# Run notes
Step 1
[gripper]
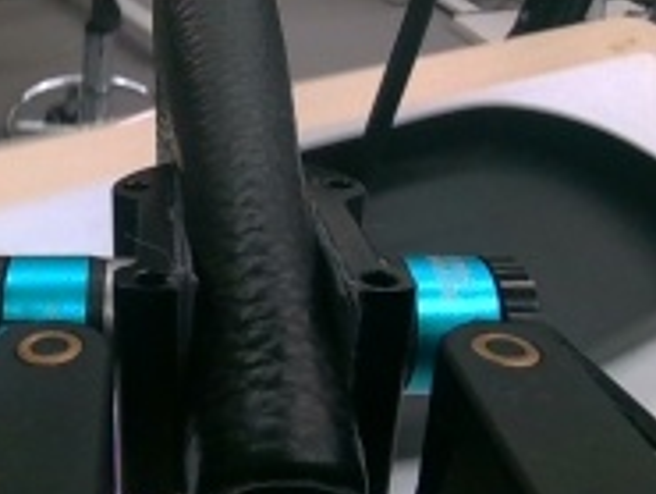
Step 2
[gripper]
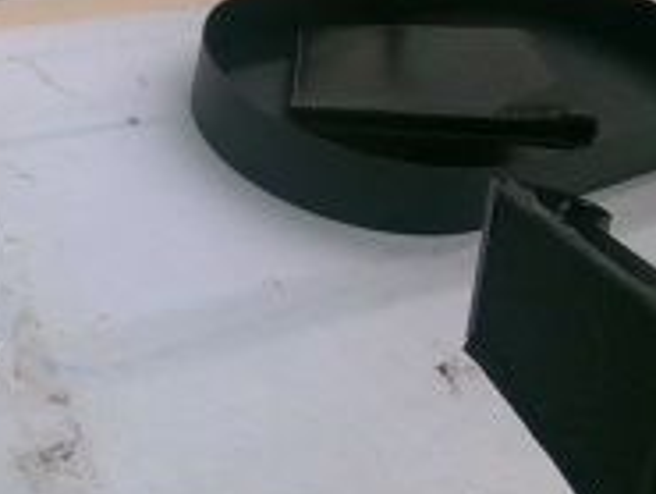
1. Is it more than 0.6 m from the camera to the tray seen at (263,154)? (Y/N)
N
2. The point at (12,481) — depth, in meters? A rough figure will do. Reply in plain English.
Roughly 0.17 m.
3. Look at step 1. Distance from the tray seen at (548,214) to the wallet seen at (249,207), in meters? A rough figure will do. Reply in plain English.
Approximately 0.37 m.
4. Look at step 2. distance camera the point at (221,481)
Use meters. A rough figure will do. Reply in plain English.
That's 0.19 m.
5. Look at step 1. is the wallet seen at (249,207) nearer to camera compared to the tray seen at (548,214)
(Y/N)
Y
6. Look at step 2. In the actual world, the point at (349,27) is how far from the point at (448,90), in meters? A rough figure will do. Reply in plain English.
Looks like 0.08 m.
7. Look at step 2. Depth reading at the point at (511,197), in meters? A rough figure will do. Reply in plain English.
0.11 m or so.
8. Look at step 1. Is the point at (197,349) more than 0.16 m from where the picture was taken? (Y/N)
N
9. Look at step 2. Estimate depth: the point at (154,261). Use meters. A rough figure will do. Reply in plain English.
0.25 m or so.
